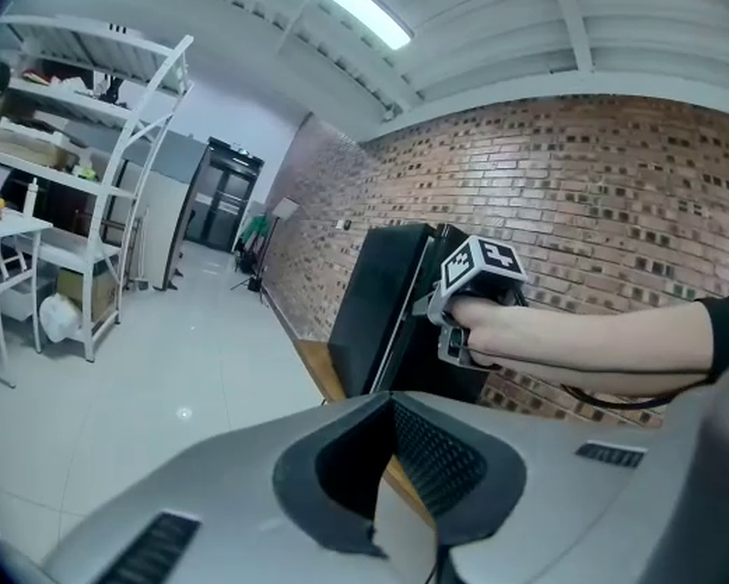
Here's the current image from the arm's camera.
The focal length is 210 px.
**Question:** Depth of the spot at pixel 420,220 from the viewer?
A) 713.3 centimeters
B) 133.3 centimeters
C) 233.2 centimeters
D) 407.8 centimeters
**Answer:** B)

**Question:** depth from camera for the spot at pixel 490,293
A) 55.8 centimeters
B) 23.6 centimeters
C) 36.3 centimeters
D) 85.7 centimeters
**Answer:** B)

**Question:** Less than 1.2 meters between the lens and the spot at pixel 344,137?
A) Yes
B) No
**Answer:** B)

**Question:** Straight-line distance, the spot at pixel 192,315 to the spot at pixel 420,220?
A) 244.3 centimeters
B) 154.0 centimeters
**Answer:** A)

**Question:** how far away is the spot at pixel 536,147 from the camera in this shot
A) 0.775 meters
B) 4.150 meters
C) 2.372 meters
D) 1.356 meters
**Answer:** A)

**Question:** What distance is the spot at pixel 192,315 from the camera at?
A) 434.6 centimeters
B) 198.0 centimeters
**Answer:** B)

